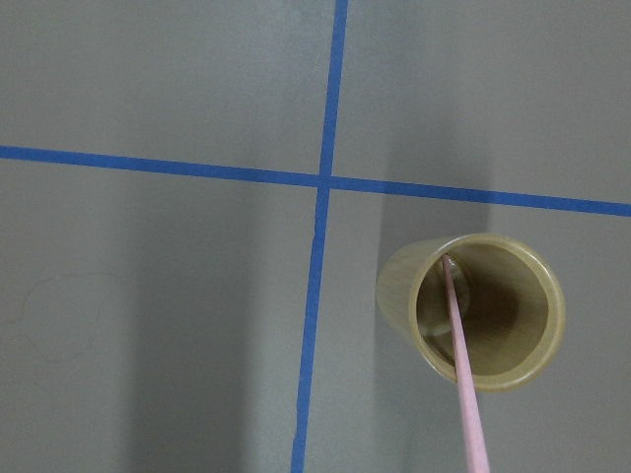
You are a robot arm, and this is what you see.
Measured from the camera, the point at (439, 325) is 354 mm away.
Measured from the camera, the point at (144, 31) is 365 mm away.
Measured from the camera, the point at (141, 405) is 359 mm away.
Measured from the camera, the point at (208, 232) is 363 mm away.
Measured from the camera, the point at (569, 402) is 363 mm away.
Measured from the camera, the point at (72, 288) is 360 mm away.
